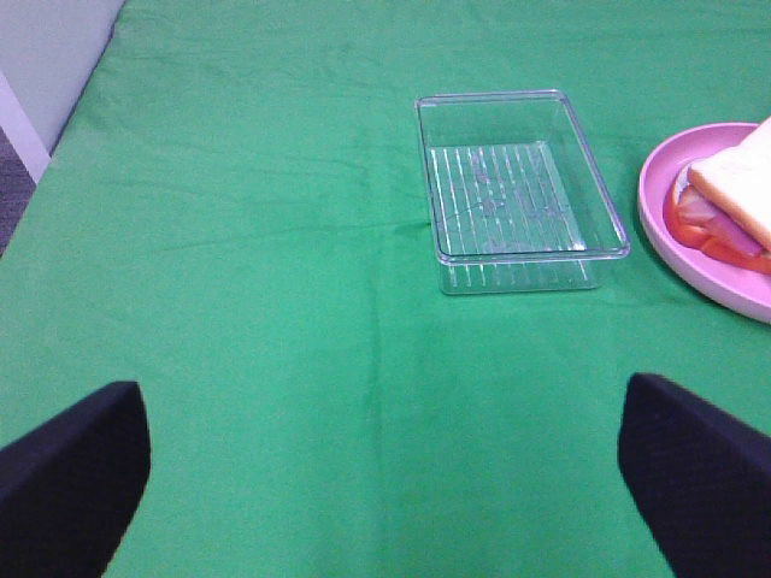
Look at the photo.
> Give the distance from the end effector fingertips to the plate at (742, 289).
41.3 cm.
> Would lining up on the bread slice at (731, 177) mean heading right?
Yes.
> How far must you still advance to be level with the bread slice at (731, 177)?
32.7 cm.
